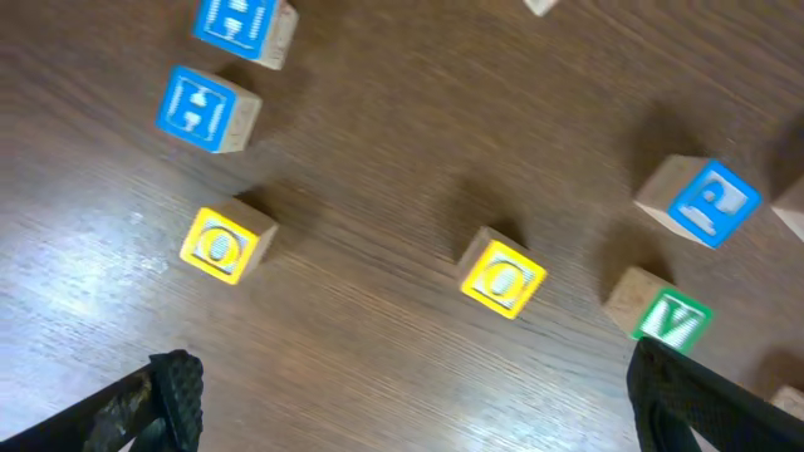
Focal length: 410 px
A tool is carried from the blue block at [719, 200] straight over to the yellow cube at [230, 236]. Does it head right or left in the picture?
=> Left
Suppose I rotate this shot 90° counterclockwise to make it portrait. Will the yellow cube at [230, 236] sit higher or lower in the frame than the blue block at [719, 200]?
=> Lower
